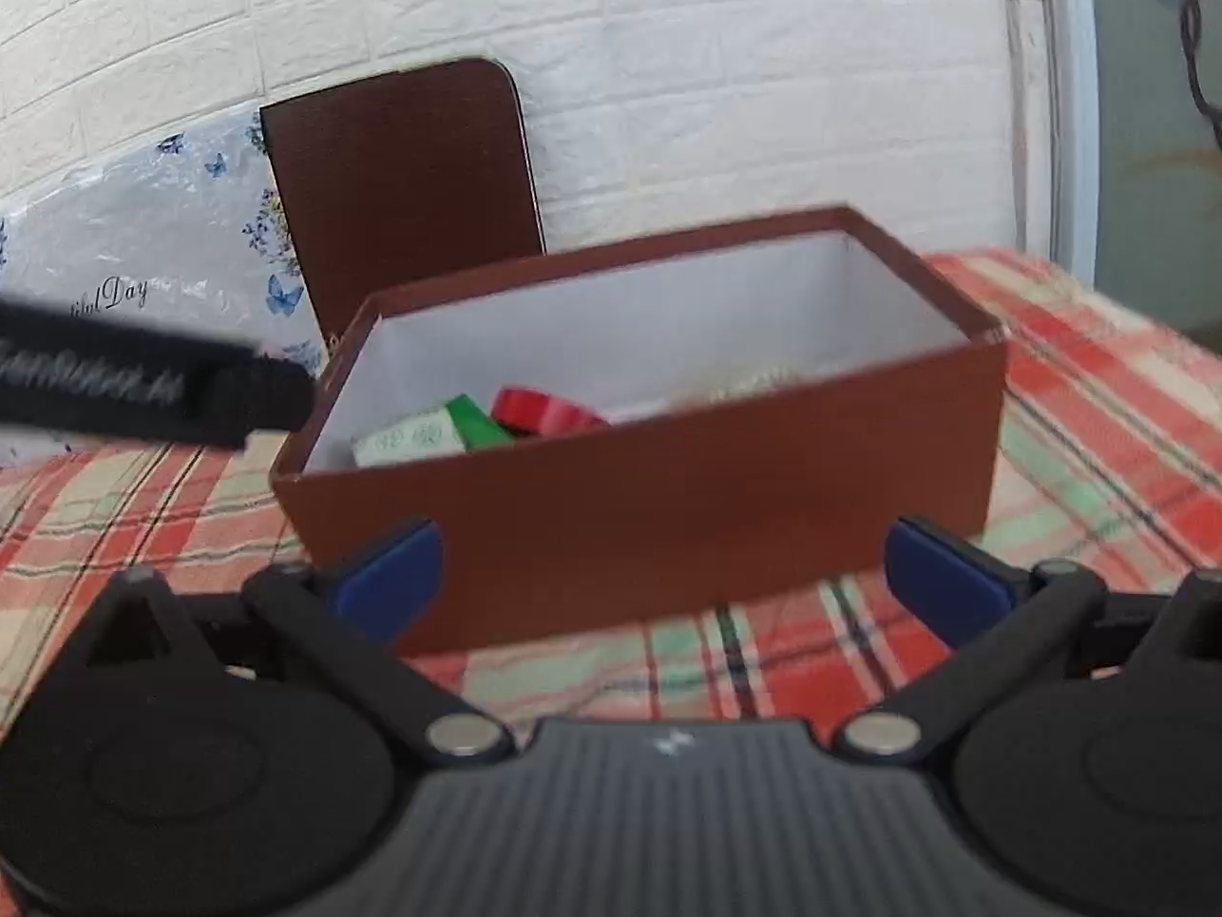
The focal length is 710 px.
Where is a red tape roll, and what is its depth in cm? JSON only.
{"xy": [551, 410], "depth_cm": 30.9}
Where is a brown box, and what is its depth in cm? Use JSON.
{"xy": [655, 493], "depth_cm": 23.1}
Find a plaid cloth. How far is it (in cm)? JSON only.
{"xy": [1176, 465], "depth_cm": 27.4}
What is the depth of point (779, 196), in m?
0.58
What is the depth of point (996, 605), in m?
0.09
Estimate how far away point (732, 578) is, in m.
0.26
